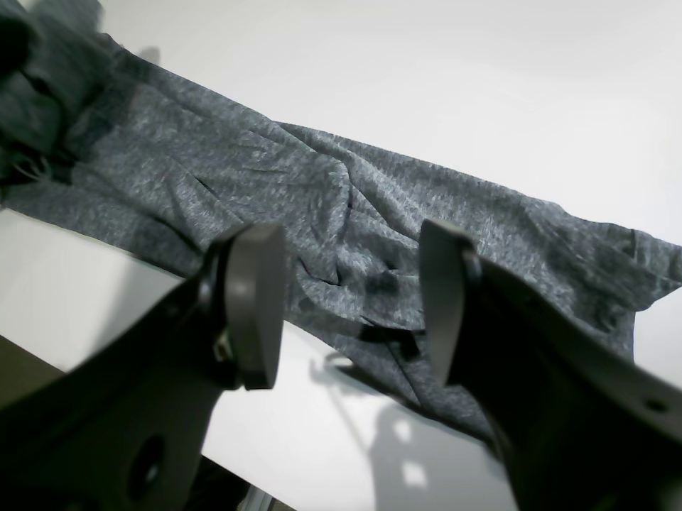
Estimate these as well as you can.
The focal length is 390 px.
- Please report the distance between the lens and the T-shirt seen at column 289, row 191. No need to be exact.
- about 30 cm
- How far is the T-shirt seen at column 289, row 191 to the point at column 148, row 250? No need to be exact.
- about 13 cm
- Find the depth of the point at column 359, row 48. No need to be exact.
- about 34 cm
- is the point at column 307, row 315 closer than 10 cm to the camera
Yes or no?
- no
